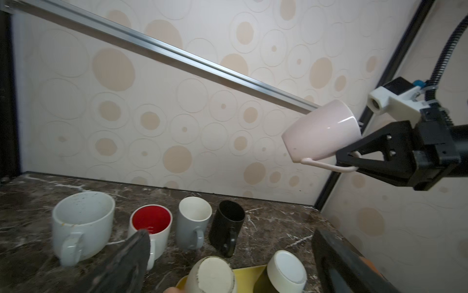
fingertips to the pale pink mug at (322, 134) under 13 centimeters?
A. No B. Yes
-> A.
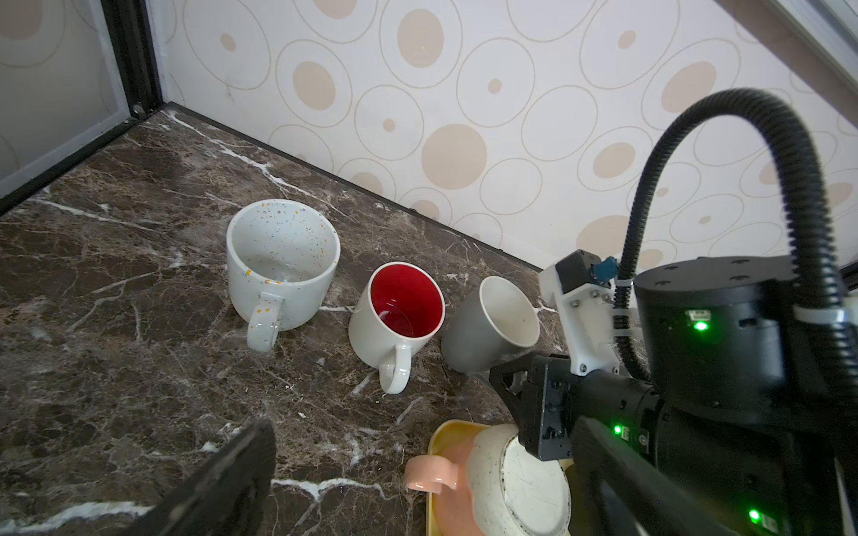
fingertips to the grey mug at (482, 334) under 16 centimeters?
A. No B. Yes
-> A.
